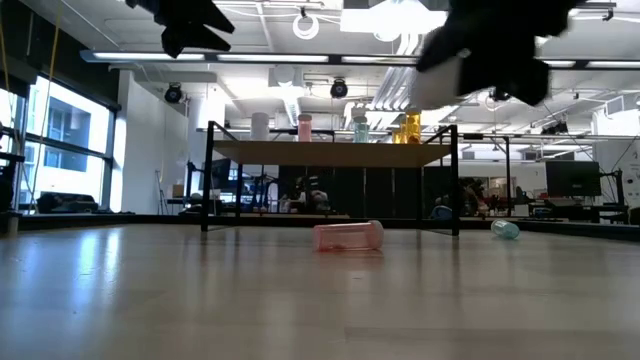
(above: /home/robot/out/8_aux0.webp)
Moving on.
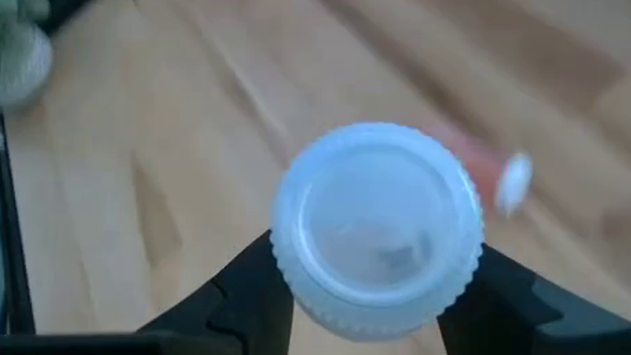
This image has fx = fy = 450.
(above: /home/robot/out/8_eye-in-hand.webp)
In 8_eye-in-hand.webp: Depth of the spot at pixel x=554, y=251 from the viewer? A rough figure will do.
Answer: About 21 cm
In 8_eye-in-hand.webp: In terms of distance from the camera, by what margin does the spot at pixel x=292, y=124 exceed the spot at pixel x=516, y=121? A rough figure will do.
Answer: About 6 cm
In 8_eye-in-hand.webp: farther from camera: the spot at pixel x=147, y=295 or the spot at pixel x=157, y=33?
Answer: The spot at pixel x=157, y=33
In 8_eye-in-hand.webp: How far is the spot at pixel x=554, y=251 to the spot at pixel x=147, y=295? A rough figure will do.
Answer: About 25 cm
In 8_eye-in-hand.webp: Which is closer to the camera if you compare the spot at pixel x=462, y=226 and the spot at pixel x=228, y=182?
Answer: The spot at pixel x=462, y=226
